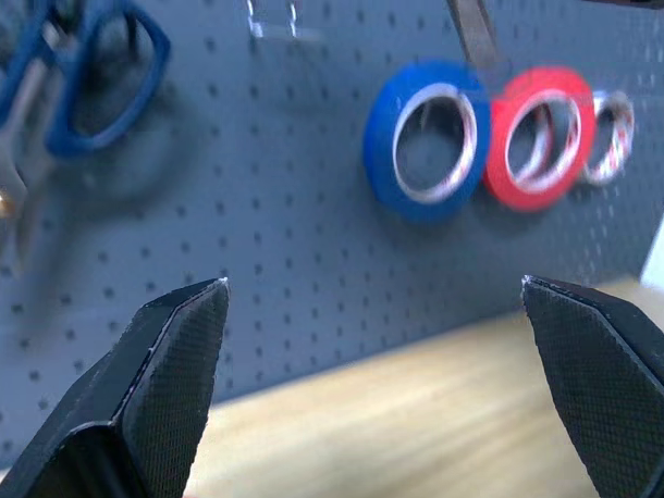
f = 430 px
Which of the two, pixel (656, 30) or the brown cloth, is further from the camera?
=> No brown cloth visible
how far away is pixel (565, 340) from the camera in this shot
=> 86mm
What distance separates pixel (195, 187) from the blue tape @ (379, 157)?
=> 125mm
Pixel (13, 132) — depth?
=> 203mm
